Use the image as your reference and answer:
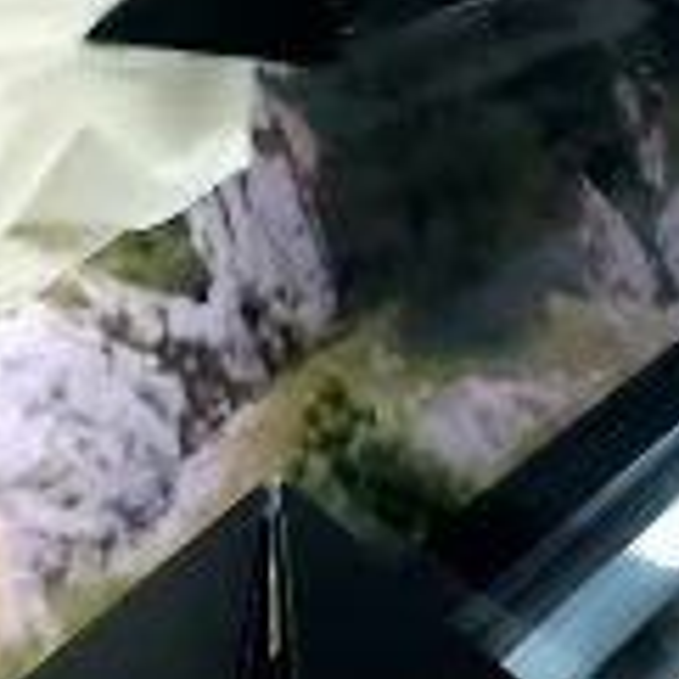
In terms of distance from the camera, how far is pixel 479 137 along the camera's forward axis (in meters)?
0.655

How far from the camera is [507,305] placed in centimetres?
67.3

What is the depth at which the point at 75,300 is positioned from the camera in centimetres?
50.6

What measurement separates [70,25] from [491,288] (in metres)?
0.260

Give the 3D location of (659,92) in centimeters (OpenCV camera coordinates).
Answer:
(17.6, -13.6, 75.2)

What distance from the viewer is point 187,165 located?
1.709 ft

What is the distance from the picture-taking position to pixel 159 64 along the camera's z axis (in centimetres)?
51.9

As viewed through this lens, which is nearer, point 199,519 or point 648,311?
point 199,519

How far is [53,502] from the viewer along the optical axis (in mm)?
498

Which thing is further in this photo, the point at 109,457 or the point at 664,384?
the point at 664,384

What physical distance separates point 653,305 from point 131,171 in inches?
14.06

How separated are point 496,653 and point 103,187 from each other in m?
0.310

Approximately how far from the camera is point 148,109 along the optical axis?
0.514m

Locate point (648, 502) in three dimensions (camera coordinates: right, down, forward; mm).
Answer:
(169, 90, 752)

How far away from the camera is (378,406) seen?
61.3 cm

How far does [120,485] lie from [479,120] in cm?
26.1

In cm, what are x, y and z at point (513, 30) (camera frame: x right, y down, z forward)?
(8.6, -15.3, 67.2)

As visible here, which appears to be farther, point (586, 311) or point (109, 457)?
point (586, 311)

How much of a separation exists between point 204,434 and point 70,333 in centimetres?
7.5

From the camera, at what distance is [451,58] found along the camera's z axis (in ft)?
2.109

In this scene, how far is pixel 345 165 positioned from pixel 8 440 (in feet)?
0.663
